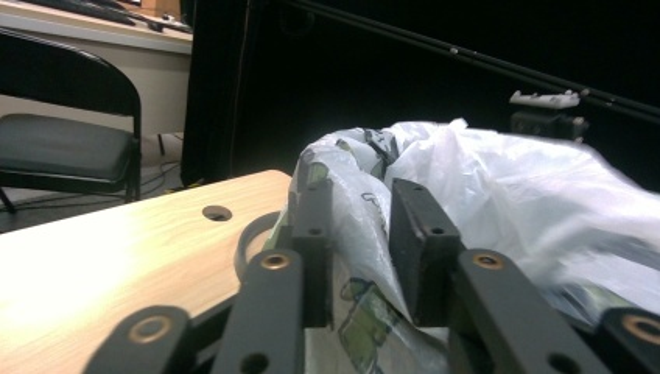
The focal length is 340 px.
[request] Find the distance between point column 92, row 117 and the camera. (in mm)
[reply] Looks like 1378 mm.
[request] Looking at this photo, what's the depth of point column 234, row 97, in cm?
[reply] About 155.8 cm.
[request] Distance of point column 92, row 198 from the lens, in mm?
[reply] It's 1534 mm away.
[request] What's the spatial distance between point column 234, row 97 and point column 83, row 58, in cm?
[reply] Just about 78.9 cm.
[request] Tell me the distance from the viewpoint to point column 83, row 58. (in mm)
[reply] Point column 83, row 58 sits about 789 mm away.
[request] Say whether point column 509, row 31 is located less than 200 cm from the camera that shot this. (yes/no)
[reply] Yes
